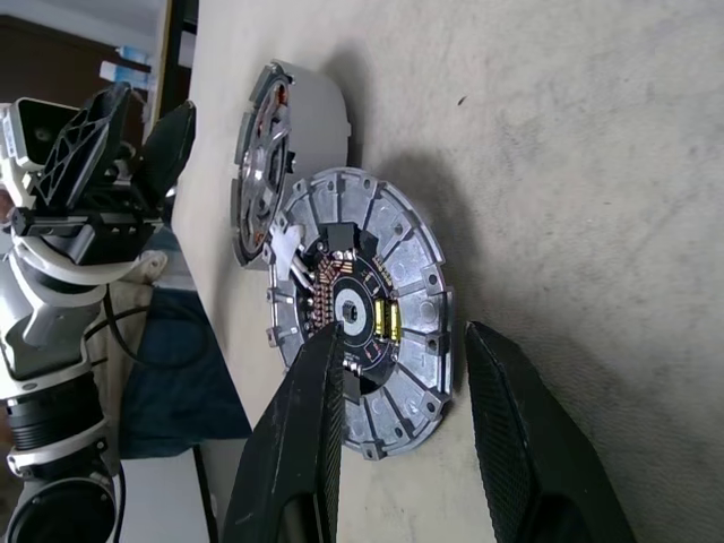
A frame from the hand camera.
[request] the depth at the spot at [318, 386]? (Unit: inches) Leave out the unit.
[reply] 3
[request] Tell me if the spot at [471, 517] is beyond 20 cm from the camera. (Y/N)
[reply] N
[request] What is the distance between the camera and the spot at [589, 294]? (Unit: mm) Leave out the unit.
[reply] 85
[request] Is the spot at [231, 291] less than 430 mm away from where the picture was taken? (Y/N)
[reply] Y
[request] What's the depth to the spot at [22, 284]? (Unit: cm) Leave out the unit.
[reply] 25
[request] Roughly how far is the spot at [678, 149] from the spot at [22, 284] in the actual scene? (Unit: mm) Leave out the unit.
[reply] 299
